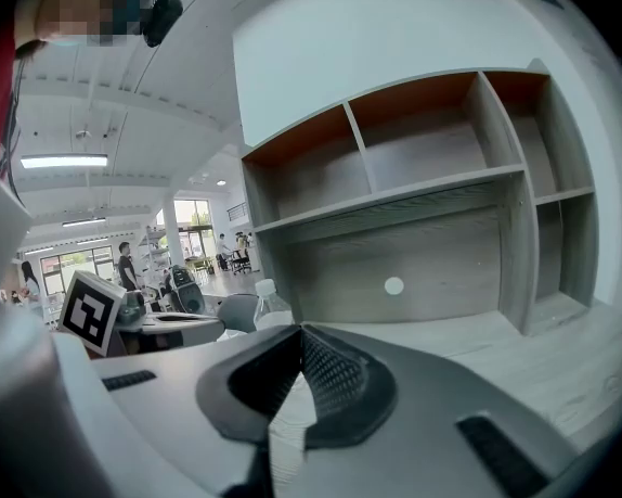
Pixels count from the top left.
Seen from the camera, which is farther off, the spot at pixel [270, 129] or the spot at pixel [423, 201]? Looks like the spot at pixel [270, 129].
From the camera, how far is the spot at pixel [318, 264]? About 49.2 centimetres.
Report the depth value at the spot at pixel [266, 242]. Around 44.1 centimetres.
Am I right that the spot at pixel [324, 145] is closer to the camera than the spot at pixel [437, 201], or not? no
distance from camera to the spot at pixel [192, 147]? I'd estimate 202.6 centimetres.
